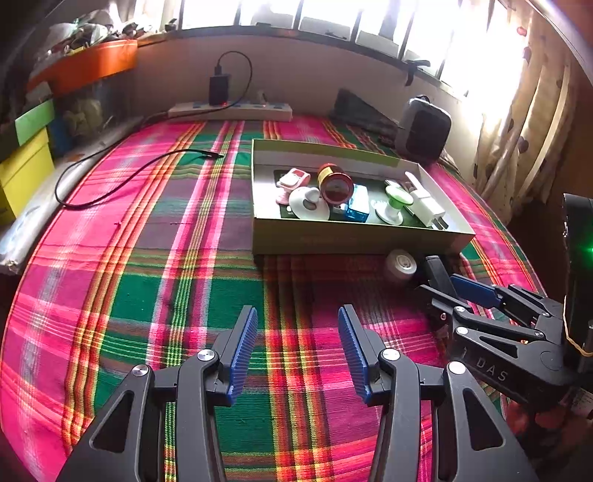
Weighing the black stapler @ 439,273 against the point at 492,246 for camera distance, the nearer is the black stapler @ 439,273.
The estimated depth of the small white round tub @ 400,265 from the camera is 17 centimeters.
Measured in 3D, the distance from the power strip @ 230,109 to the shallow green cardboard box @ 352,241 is 38 centimeters.
